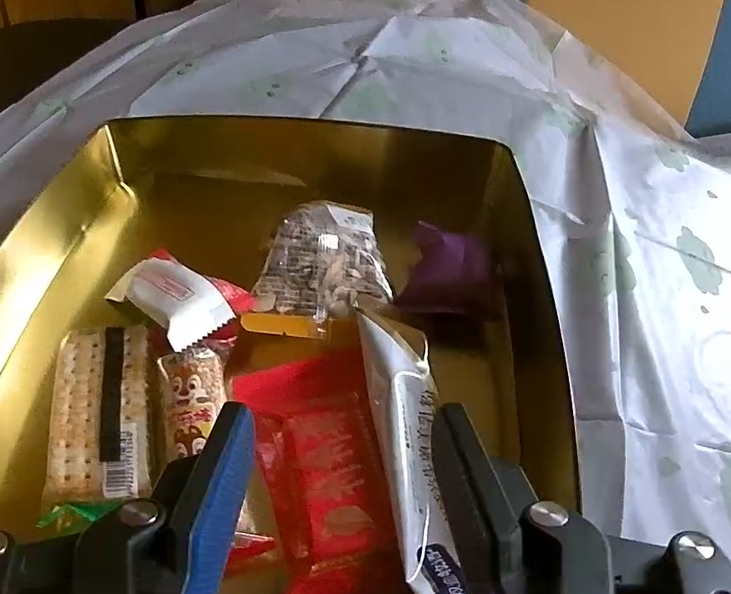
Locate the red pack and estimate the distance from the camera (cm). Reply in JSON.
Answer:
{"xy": [319, 463], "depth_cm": 20.0}

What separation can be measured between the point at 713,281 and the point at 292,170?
0.321 meters

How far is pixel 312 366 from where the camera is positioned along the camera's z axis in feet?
0.769

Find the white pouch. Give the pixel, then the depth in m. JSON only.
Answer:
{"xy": [413, 446], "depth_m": 0.201}

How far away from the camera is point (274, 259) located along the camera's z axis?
9.76 inches

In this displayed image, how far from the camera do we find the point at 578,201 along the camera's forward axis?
1.187 feet

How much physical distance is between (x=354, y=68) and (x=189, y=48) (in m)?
0.189

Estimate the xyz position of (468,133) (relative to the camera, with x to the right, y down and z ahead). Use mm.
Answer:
(86, -135, 405)

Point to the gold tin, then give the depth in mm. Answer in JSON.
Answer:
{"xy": [19, 297], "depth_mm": 241}

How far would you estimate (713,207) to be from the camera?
0.389 m

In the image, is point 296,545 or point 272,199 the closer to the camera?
point 296,545

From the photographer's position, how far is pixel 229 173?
338 mm

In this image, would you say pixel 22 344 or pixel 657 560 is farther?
pixel 22 344

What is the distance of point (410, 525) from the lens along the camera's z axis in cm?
17.9

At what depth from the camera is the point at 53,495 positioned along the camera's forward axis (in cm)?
17.3

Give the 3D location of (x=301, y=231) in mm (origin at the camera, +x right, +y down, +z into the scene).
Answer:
(-32, -33, 255)

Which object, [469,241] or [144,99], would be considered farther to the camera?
[144,99]

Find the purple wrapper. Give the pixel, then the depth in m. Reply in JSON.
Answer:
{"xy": [449, 271], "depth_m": 0.257}

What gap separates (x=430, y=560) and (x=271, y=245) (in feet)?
0.535

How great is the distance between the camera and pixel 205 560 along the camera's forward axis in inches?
2.91

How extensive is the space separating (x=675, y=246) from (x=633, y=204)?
0.049 meters
